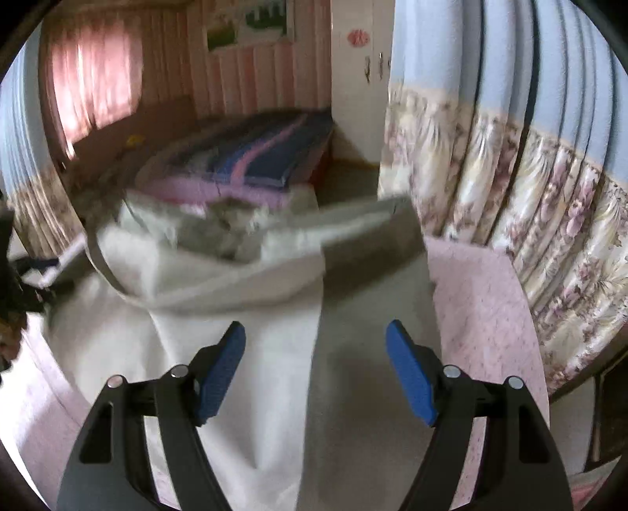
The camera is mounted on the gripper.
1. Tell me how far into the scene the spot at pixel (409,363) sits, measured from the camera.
8 cm
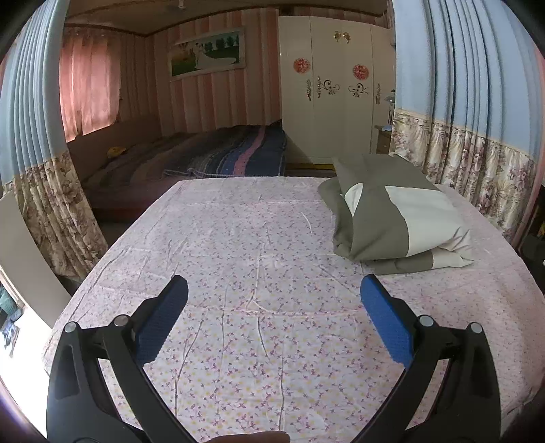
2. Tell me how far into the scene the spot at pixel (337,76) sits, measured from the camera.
212 cm
